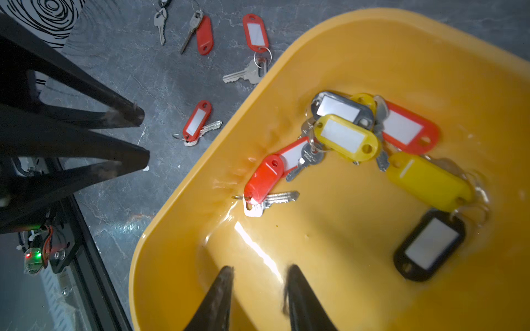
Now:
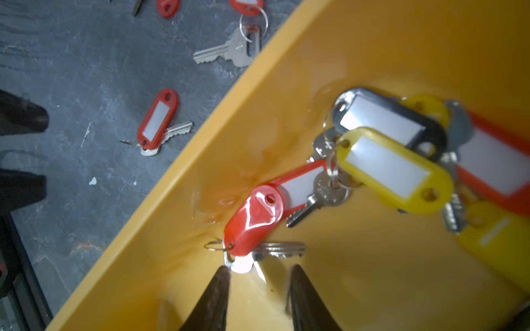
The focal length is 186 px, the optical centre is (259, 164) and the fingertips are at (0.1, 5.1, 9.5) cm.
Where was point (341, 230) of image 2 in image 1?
[320, 180]
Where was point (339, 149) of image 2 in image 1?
[316, 128]
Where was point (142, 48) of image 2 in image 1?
[186, 75]
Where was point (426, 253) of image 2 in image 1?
[371, 188]
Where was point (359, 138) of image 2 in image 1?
[327, 120]
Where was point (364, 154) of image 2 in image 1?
[330, 130]
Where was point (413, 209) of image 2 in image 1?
[359, 159]
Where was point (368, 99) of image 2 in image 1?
[331, 97]
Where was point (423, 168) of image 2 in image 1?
[362, 133]
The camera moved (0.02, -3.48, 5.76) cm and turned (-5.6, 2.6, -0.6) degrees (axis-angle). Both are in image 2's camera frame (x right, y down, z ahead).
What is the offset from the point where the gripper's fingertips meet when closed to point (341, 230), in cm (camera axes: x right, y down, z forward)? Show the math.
Same point in image 1: (320, 180)
Lens distortion: small
Without the rotation = (320, 180) rotated by (5.6, -2.6, 0.6) degrees = (310, 162)
Parallax in y = 162 - 230 = -68 px
Pixels from centre = 162 - 164 = -2 px
Depth = (focal length * move down - pixels from centre * move ahead) / parallax = (186 * (-3.48) - (-2) * 5.76) / (-68) = (-647.28 - (-11.52)) / (-68) = -635.76 / (-68) = 9.3 cm
Right of the camera: about 4.1 cm
Down from the camera: about 3.1 cm
Offset = (right, down, depth) - fingertips = (4.1, 3.1, 9.3) - (0.1, 5.1, 9.5) = (4.0, -2.0, -0.2) cm
Between the fingers? no
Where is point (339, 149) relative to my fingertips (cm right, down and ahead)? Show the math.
Same point in image 1: (316, 128)
Lens distortion: small
Without the rotation = (316, 128) rotated by (5.6, -2.6, 0.6) degrees = (309, 110)
Parallax in y = 110 - 149 = -39 px
Pixels from centre = 110 - 164 = -54 px
Depth = (focal length * move down - pixels from centre * move ahead) / parallax = (186 * (-3.48) - (-54) * 5.76) / (-39) = (-647.28 - (-311.04)) / (-39) = -336.24 / (-39) = 8.6 cm
Right of the camera = (x - centre x) * depth / focal length = (339 - 259) * 8.6 / 186 = 3.7 cm
Down from the camera = (y - centre y) * depth / focal length = (149 - 164) * 8.6 / 186 = -0.7 cm
Offset = (right, down, depth) - fingertips = (3.7, -0.7, 8.6) - (0.1, 5.1, 9.5) = (3.6, -5.8, -0.9) cm
Between the fingers? no
